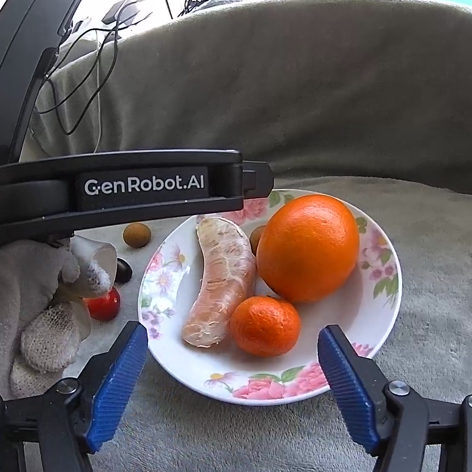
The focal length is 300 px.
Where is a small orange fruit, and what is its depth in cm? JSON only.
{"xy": [264, 326], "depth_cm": 15.5}
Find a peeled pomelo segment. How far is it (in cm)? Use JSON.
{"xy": [229, 259], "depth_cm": 21.0}
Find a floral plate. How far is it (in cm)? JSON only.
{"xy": [365, 307], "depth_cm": 16.8}
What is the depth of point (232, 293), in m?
0.19
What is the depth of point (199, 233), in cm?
23.9
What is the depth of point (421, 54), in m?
0.18
